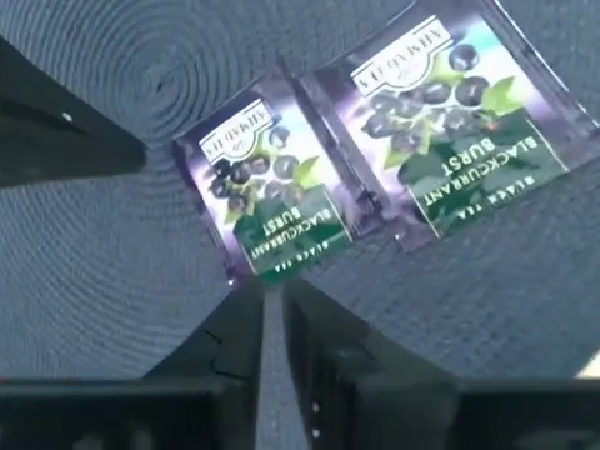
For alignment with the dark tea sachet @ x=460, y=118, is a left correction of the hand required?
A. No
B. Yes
A
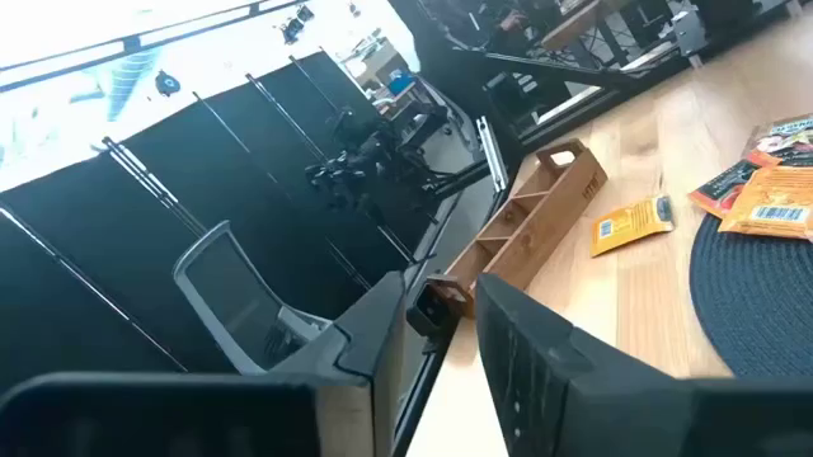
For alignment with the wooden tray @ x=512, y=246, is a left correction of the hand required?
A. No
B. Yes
A
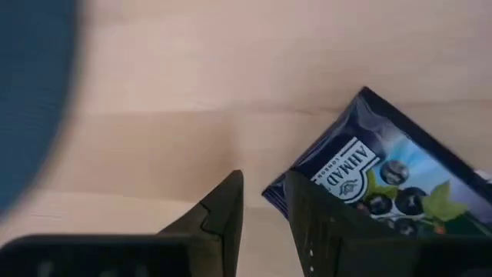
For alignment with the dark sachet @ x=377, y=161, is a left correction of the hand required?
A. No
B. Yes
A
